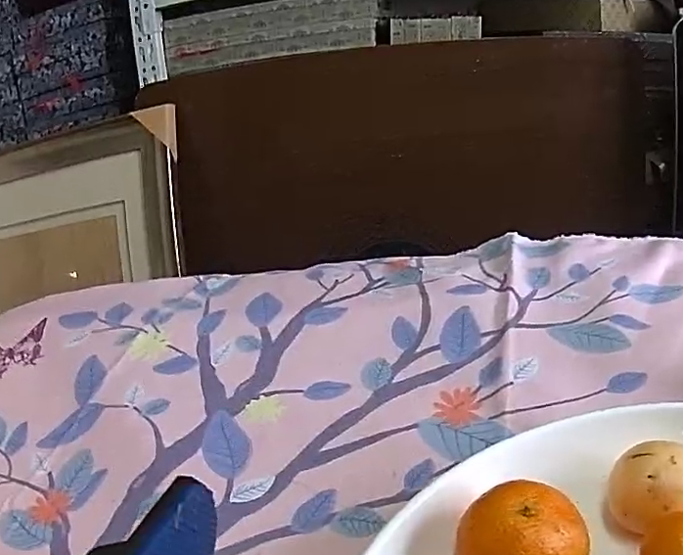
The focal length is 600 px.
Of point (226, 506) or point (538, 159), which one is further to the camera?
point (538, 159)

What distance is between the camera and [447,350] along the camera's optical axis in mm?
355

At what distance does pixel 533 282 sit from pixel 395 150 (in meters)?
0.63

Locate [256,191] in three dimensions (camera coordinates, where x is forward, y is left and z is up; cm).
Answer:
(105.7, 15.2, 15.2)

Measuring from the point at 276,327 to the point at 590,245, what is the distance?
261 mm

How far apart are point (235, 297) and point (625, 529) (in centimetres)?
33.0

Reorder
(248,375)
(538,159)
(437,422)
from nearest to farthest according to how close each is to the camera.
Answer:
(437,422), (248,375), (538,159)

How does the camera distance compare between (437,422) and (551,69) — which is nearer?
(437,422)

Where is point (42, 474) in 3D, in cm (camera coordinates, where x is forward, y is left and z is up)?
(30.5, 17.7, -10.7)

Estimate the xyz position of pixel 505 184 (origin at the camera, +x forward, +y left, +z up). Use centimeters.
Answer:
(99.8, -27.7, 16.2)

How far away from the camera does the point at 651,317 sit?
355 millimetres

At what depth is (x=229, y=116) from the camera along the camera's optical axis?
1031mm

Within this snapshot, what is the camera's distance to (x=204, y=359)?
389 millimetres

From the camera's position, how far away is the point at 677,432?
22.7 cm

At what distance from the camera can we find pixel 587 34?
920 mm

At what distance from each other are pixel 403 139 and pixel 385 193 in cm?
9.8

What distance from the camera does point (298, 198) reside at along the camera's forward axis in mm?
1052

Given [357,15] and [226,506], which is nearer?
[226,506]

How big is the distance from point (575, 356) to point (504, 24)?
93.6 cm

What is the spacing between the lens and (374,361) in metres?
0.36

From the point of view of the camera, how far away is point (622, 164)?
95.8cm

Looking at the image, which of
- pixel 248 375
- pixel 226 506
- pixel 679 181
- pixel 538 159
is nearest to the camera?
pixel 226 506

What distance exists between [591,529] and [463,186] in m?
0.85
